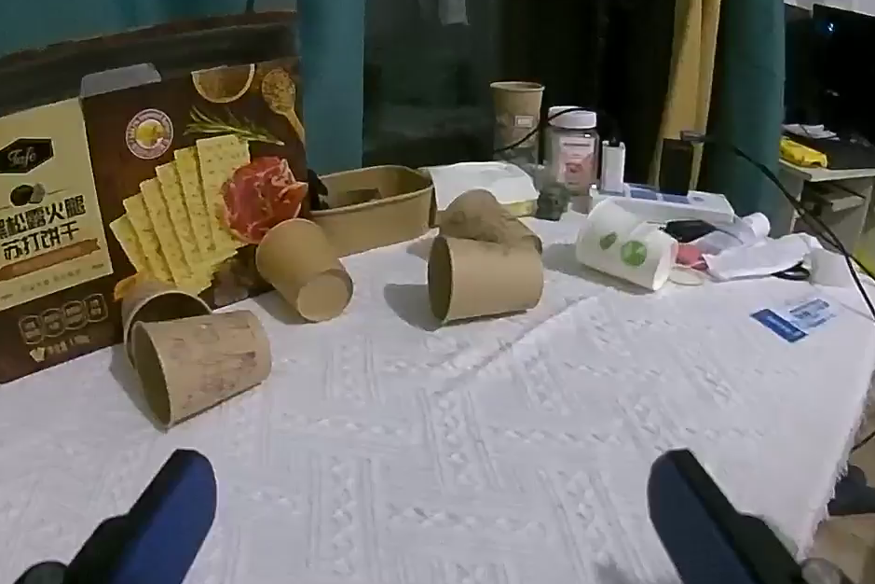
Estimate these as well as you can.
<question>Does the brown paper bowl located at (298,263) have a width above 40 mm?
Options: Yes | No</question>
<answer>Yes</answer>
<question>If the brown paper bowl located at (298,263) were picked up and set down at the cracker box located at (87,166), which way would it have moved across the image: left or right?
Options: left | right</question>
<answer>left</answer>
<question>can you tell me if the brown paper bowl located at (298,263) is down or up from the cracker box located at (87,166) in the picture?
Options: up | down</question>
<answer>down</answer>
